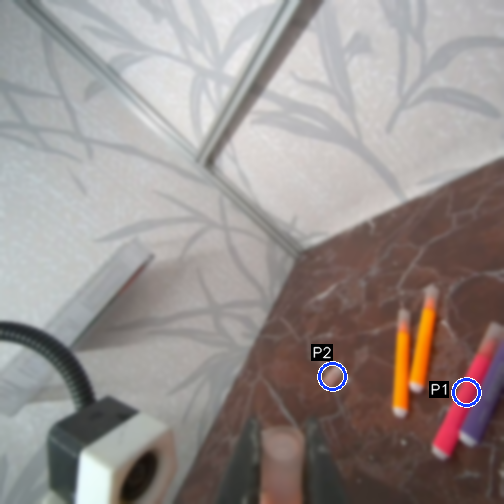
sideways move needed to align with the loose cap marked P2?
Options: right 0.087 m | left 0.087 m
right 0.087 m
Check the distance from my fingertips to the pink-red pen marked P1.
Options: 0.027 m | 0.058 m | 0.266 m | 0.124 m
0.266 m
